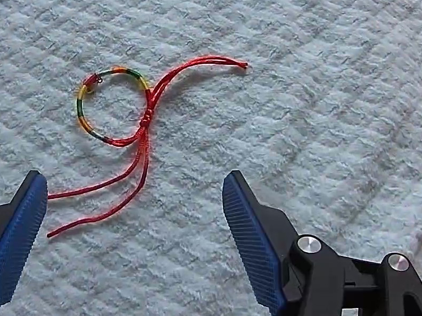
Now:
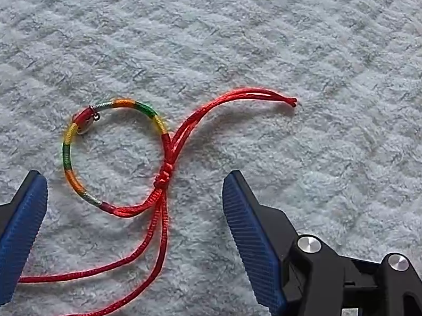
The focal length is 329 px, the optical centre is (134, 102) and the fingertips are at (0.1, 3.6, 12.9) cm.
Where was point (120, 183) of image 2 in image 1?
[117, 125]
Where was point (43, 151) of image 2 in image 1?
[63, 106]
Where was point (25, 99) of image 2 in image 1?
[48, 70]
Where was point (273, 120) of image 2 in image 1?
[228, 79]
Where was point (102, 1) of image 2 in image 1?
out of view
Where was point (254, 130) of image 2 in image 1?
[213, 86]
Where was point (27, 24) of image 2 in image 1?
[47, 16]
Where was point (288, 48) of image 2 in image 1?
[245, 25]
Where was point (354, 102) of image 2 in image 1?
[297, 65]
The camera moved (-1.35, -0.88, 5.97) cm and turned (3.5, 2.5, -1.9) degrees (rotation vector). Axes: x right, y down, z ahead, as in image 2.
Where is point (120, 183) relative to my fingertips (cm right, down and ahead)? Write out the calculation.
In image 1: (117, 125)
Lens distortion: too large to triangulate
Depth ≈ 13.3 cm
Right of the camera = (x − centre x) × depth / focal length = (120 − 134) × 13.3 / 329 = -0.6 cm
Down from the camera = (y − centre y) × depth / focal length = (183 − 102) × 13.3 / 329 = 3.3 cm
Offset = (right, down, depth) − fingertips = (-0.6, 3.3, 13.3) − (0.1, 3.6, 12.9) = (-0.7, -0.3, 0.4) cm
If I closed now, would that point be between the fingertips? yes
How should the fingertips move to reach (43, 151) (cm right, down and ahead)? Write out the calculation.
In image 1: (63, 106)
Lens distortion: too large to triangulate
Depth ≈ 14.2 cm
Right of the camera ≈ -4.1 cm
Down from the camera ≈ 2.2 cm
Offset = (right, down, depth) − fingertips = (-4.1, 2.2, 14.2) − (0.1, 3.6, 12.9) = (-4.2, -1.4, 1.3) cm
If I closed now, would that point be between the fingertips? no
